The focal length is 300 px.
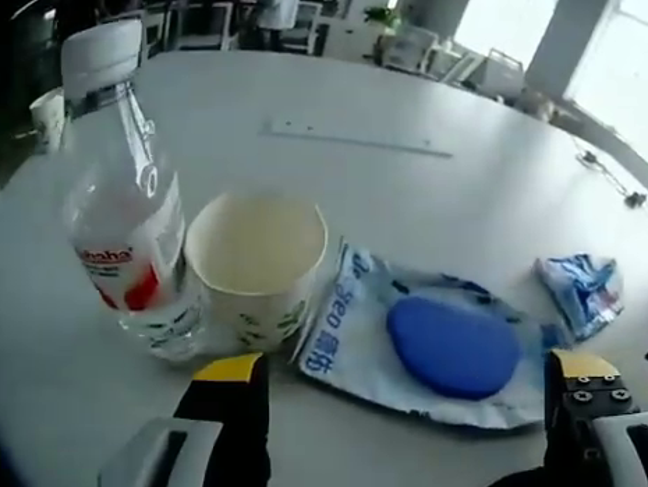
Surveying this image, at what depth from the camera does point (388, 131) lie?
0.457 m

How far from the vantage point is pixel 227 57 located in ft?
2.262

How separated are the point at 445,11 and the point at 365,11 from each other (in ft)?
6.056

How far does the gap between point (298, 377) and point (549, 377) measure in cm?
14.1

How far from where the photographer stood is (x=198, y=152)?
331 mm

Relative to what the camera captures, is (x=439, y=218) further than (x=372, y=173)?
No

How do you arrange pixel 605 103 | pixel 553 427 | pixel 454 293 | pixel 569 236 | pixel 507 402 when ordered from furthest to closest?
pixel 605 103
pixel 569 236
pixel 454 293
pixel 507 402
pixel 553 427

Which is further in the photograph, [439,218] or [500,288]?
[439,218]

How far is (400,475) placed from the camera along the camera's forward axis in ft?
0.428

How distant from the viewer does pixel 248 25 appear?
210.9 cm

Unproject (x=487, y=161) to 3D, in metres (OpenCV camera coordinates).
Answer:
(0.287, -0.150, 0.458)

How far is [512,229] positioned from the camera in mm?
318

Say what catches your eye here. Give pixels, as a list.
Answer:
- paper cup (258,268)

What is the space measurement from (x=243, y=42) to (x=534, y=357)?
9.806ft

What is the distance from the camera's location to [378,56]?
107.44 inches

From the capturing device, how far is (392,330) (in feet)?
0.631

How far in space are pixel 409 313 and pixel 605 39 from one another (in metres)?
3.034

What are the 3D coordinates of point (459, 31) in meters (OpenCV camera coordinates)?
(1.844, -3.269, 3.315)
